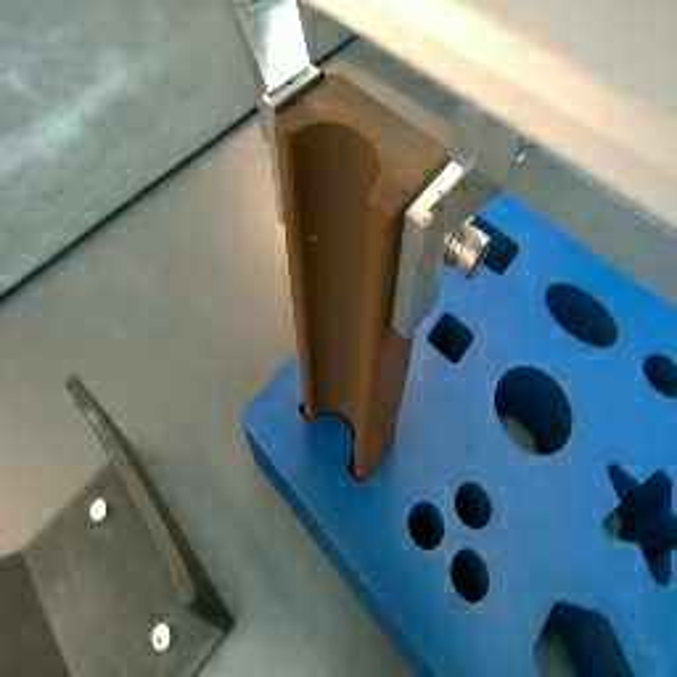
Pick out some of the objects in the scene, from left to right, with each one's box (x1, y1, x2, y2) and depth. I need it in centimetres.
- black metal bracket: [0, 378, 233, 677], 24.1 cm
- blue shape sorting board: [243, 196, 677, 677], 20.8 cm

